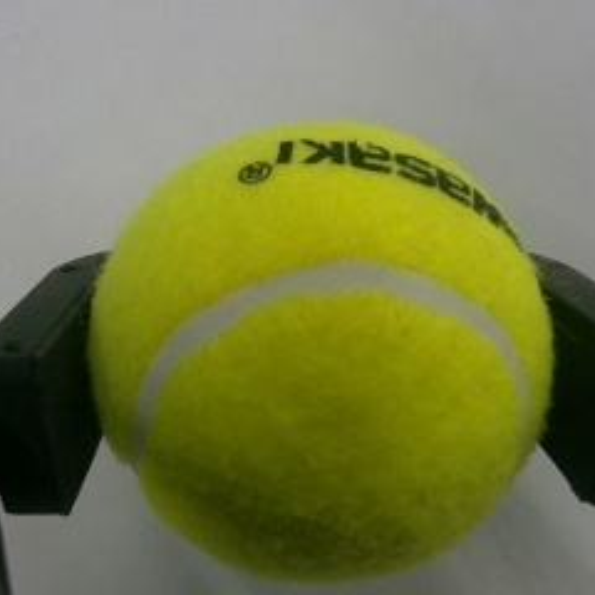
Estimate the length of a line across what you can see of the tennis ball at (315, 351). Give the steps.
Physical span ~ 6.2 cm
Opposite edges: (93, 366), (548, 336)
Span in the image = sqrt((548 - 93)**2 + (366 - 336)**2) = 456 px
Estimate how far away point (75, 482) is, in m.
0.080
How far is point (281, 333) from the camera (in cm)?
6.0
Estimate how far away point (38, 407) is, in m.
0.070
